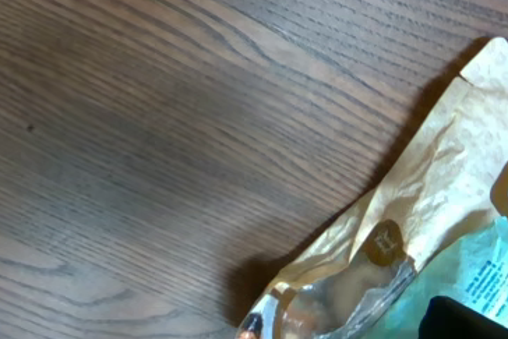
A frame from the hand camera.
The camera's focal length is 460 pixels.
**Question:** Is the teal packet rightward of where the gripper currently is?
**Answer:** Yes.

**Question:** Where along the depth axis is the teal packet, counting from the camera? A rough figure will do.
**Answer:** ~8 in.

